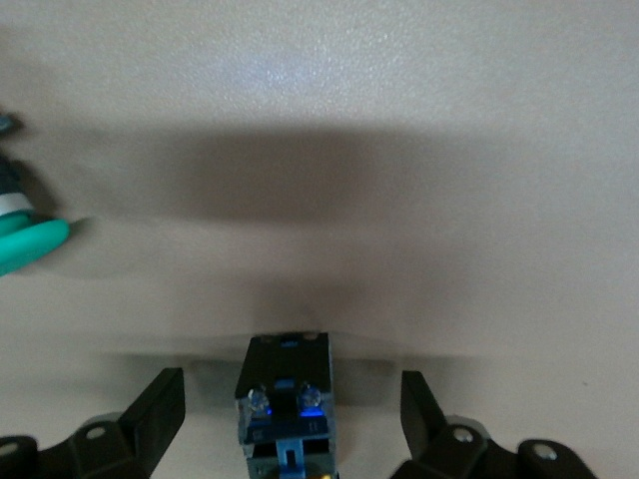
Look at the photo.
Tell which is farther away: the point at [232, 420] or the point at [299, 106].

The point at [232, 420].

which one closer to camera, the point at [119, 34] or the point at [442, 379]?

The point at [119, 34].

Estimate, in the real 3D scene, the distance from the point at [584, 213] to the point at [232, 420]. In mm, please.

157 millimeters.

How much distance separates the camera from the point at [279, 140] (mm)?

126 millimeters.

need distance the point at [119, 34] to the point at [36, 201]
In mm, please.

63 millimeters.

